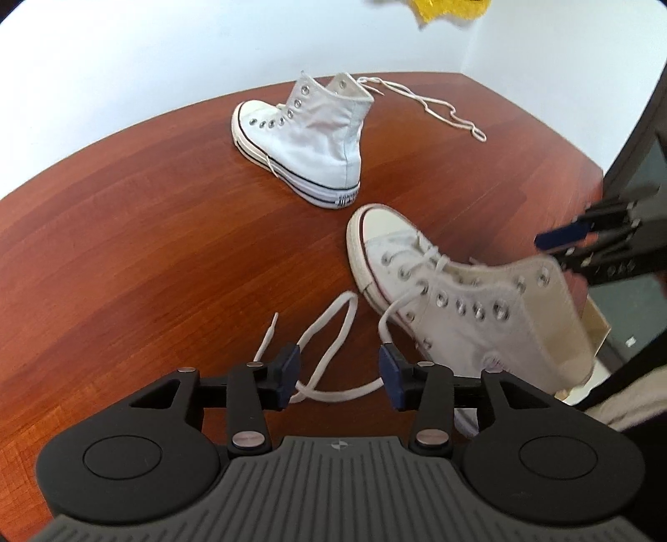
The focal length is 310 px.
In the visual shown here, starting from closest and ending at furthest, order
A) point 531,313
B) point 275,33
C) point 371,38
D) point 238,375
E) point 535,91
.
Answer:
point 238,375, point 531,313, point 275,33, point 371,38, point 535,91

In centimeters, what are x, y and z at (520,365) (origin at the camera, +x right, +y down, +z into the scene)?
(10.3, 5.3, 15.2)

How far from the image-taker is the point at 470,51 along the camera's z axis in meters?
0.941

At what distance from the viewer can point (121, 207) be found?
300 mm

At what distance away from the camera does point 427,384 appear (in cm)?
8.7

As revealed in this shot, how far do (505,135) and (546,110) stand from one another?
501 millimetres

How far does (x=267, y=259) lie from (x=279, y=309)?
2.25 inches

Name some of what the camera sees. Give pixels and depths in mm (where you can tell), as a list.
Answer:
- cardboard box [596,329]: 766 mm
- white unlaced high-top [316,138]: 310 mm
- cream high-top shoe [458,299]: 197 mm
- brown wooden table [146,250]: 273 mm
- loose lace [446,120]

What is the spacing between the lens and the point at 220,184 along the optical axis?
1.146 feet

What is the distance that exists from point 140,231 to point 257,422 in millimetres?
306

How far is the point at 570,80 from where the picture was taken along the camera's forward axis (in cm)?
72.4

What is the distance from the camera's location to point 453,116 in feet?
2.080

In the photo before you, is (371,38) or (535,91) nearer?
(371,38)

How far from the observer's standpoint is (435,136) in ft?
1.777

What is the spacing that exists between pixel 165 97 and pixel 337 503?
61.4cm

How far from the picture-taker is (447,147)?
0.522 metres

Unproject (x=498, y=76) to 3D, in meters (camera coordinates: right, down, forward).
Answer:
(0.621, -0.782, 0.938)

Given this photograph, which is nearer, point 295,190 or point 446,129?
point 295,190
